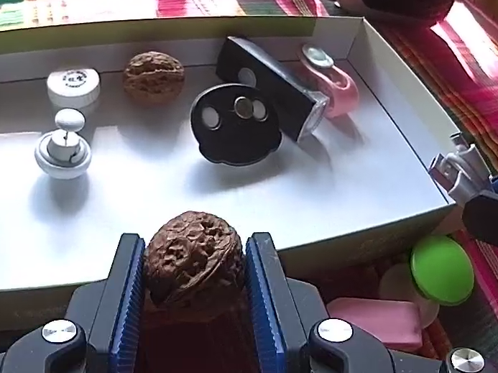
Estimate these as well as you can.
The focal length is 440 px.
(1) Does moving the pink clip at x=320, y=68 a short way to the right in the image take it farther from the walnut at x=152, y=77?
Solution: yes
(2) Should a gripper that must stay clear of the pink clip at x=320, y=68 avoid moving left from the walnut at x=152, y=77, as seen by the camera?
Solution: no
(3) If someone accidentally deleted half the image and the part of the box at x=352, y=195 survived, which half went, left or right?
Solution: left
